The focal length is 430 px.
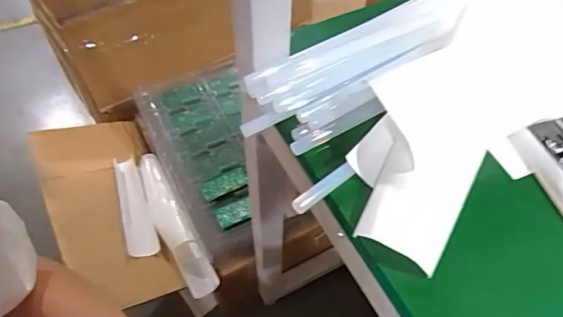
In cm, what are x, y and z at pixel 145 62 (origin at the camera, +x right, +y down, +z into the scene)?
(-38.9, -27.4, 123.0)

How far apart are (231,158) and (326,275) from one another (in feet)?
1.21

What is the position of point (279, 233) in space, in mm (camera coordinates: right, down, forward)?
(-2, 121, 698)

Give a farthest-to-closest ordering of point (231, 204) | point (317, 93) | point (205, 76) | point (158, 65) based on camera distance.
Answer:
point (158, 65) → point (205, 76) → point (231, 204) → point (317, 93)

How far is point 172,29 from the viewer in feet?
3.70

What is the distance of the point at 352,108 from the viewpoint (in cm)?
36.5

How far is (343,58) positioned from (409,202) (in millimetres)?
150

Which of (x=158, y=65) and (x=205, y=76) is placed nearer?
(x=205, y=76)

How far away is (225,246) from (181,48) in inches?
24.87

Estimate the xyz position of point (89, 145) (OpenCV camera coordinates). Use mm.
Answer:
(-427, -29, 955)

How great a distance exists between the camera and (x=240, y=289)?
1.04 metres

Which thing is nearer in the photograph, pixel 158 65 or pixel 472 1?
pixel 472 1

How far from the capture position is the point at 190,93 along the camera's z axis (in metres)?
1.05

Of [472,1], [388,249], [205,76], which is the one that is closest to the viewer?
[388,249]

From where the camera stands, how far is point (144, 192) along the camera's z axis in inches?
36.12

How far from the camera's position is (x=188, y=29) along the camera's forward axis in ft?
3.73

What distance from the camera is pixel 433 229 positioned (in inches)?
11.75

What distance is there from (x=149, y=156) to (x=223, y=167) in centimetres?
17.2

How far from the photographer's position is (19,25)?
5.067ft

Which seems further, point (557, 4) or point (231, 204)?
point (231, 204)

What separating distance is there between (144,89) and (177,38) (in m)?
0.22

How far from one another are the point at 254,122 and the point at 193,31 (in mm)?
878

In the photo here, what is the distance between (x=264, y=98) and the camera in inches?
14.39
